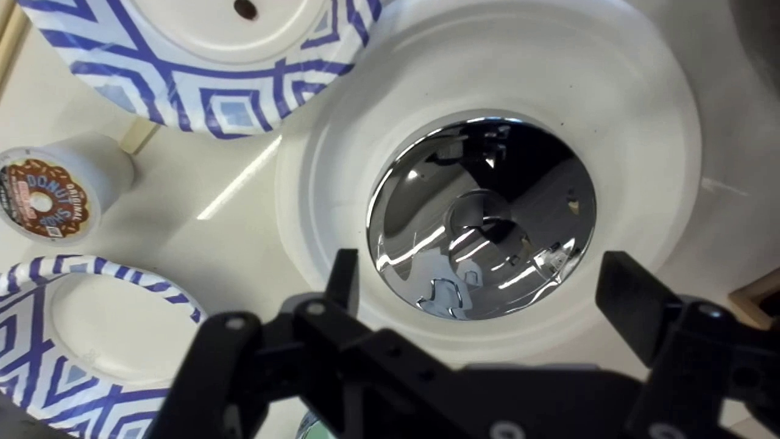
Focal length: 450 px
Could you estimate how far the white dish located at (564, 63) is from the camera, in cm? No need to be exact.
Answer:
Roughly 22 cm
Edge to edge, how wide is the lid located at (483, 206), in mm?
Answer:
Roughly 126 mm
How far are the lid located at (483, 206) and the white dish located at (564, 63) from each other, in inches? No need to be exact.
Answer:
Roughly 3 in
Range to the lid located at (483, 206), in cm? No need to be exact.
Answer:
Roughly 24 cm
